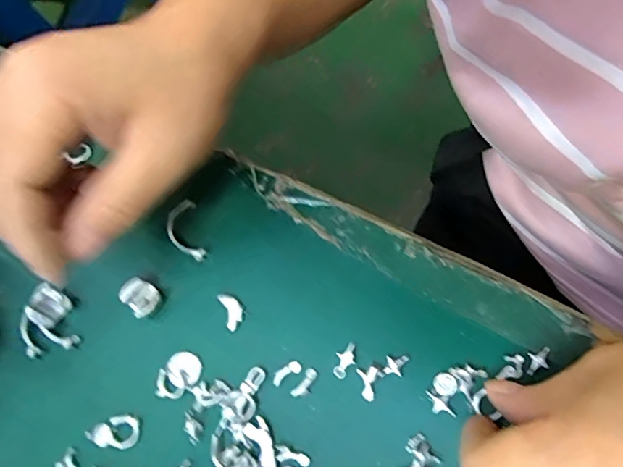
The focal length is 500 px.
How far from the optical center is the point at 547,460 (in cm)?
13.2

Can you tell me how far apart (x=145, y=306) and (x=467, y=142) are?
8.67 inches

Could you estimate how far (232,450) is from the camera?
0.224m

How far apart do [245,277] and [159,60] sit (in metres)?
0.101

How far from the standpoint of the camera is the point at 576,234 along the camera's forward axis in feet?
0.927

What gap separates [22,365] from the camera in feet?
0.897

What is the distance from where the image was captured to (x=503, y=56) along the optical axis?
0.653ft

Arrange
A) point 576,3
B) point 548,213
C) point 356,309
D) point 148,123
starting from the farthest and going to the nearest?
point 548,213
point 356,309
point 148,123
point 576,3

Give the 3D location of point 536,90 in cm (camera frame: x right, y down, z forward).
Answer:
(9.0, -5.8, 19.1)

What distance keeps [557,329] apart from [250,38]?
19.0 centimetres

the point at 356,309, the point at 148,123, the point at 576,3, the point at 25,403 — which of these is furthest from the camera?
the point at 25,403

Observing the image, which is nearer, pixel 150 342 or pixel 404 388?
pixel 404 388

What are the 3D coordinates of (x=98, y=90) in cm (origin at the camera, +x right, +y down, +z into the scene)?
(-7.3, -5.1, 20.1)

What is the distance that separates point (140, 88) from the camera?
207 mm

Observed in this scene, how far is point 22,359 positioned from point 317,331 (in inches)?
5.80

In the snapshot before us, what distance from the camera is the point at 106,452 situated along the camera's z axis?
0.244m

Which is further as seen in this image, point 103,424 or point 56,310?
point 56,310

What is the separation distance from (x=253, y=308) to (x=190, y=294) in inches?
1.30

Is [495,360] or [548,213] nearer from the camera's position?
[495,360]

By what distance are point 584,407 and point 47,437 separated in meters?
0.238

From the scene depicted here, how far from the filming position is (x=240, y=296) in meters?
0.253

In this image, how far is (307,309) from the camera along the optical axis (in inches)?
9.53

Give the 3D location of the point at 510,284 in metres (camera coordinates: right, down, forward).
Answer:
(0.092, 0.024, 0.220)
